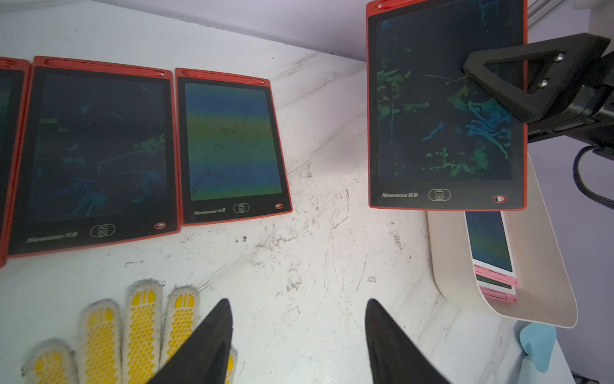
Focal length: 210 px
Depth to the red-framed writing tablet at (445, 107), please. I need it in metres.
0.229
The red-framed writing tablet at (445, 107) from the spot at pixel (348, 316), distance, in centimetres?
27.3
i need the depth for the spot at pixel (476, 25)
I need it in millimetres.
219
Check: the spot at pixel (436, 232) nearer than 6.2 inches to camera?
no
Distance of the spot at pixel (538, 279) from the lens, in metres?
0.412
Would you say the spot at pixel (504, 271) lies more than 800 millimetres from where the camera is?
no
